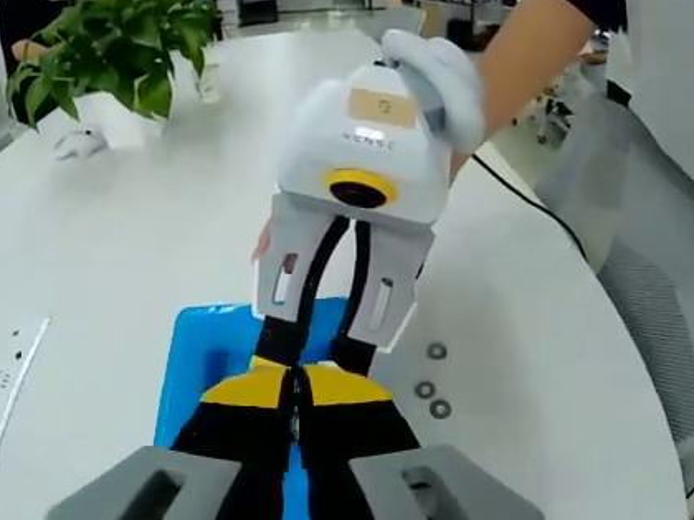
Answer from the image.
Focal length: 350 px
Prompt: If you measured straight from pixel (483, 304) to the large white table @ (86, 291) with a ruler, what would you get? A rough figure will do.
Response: 39 centimetres

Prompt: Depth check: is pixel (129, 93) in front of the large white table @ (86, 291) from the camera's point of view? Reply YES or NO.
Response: NO

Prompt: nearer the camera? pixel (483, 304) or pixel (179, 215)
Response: pixel (483, 304)

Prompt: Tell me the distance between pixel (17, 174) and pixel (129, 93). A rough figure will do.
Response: 40 centimetres

